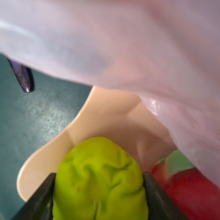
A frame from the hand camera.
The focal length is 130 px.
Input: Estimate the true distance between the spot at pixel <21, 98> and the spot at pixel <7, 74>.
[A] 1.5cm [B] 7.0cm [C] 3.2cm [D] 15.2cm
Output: C
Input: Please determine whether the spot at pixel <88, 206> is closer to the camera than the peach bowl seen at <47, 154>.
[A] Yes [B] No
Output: A
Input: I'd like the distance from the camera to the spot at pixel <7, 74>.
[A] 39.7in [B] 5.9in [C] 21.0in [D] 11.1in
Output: B
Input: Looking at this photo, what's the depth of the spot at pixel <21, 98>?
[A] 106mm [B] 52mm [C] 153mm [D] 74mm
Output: C
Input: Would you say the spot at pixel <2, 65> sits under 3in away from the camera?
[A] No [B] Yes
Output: A
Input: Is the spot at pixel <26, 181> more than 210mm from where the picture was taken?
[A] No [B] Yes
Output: A
